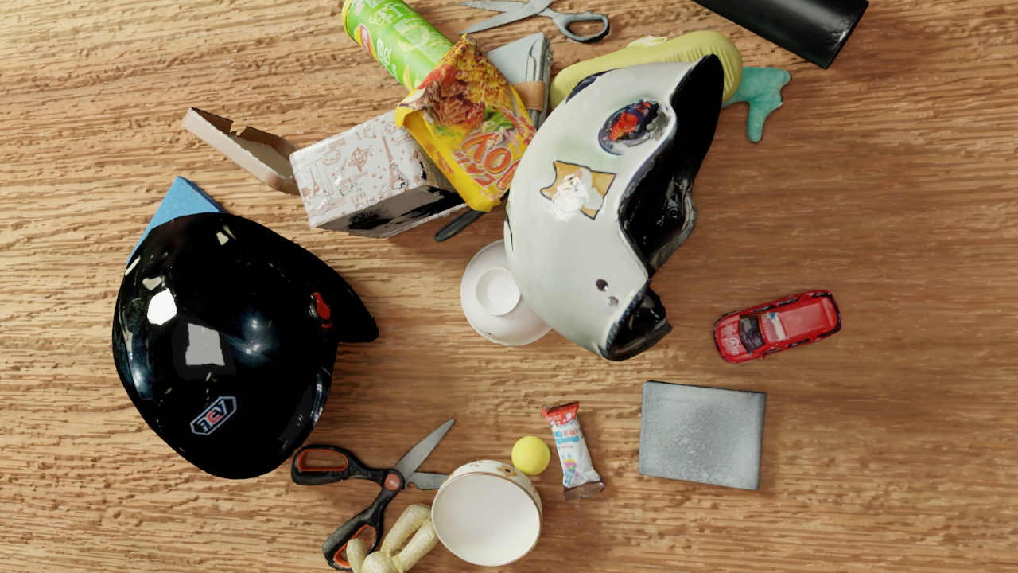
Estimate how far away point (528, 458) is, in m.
0.75
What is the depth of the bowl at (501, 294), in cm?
76.7
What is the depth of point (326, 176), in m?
0.69
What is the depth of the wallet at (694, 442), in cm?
73.6
